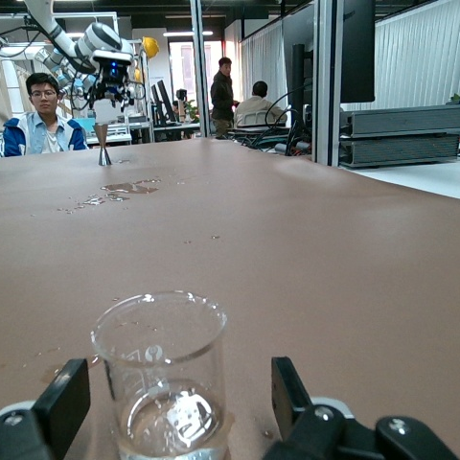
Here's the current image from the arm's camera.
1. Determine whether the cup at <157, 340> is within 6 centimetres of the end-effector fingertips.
Yes.
